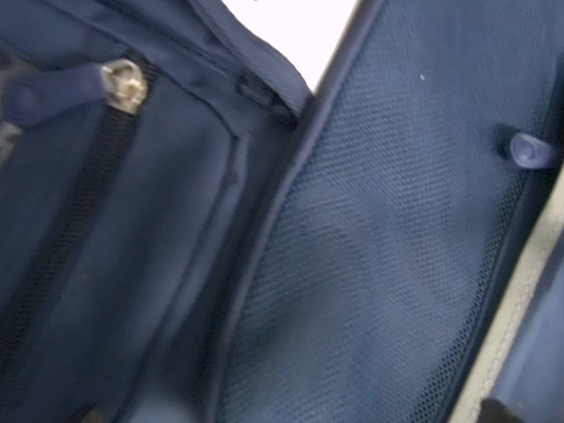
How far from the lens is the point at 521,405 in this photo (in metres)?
0.140

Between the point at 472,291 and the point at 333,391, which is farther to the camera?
the point at 472,291

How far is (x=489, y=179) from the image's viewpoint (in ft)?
0.509

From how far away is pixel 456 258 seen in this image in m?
0.149

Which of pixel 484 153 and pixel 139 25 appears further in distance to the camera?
pixel 484 153

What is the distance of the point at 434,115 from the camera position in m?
0.147

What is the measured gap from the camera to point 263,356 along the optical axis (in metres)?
0.116

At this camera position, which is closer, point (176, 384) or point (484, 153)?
point (176, 384)

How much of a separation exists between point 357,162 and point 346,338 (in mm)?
58

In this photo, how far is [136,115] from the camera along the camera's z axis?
118mm

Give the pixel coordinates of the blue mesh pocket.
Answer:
(384, 231)

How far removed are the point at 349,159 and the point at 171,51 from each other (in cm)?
6.8

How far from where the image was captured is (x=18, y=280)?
10.8 centimetres

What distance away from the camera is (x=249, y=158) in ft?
0.400

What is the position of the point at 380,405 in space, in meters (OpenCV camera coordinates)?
(0.035, 0.065, 0.134)

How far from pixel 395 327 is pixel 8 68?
0.499 ft

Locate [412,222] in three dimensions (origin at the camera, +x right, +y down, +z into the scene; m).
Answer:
(0.050, 0.004, 0.142)

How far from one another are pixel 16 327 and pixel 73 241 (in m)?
0.026
